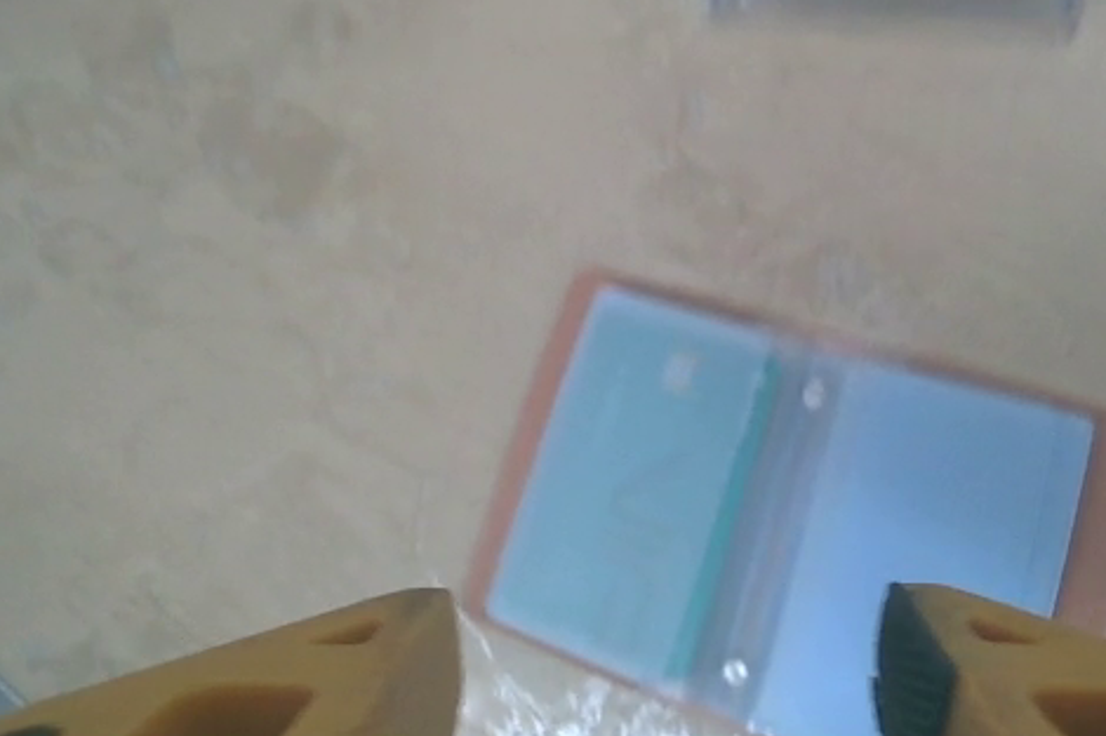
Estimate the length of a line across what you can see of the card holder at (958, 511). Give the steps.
Actual size ~ 16.2 cm
Edge pixels: (508, 456), (1102, 630)
Size in the image = sqrt((1102 - 508)**2 + (630 - 456)**2) = 619 px
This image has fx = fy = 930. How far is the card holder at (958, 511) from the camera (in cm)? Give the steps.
Depth = focal length * actual size / size in the image = 930 * 16.2 / 619 = 24.3 cm
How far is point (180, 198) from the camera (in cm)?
34.2
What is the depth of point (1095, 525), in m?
0.22
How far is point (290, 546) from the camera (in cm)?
28.8
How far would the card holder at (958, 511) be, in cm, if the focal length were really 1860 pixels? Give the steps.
Depth = focal length * actual size / size in the image = 1860 * 16.2 / 619 = 48.7 cm
